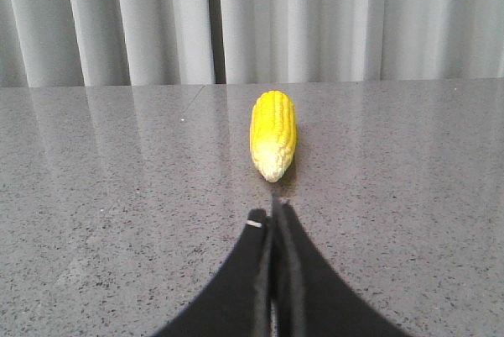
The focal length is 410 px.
the corn z distance from camera: 0.382 meters
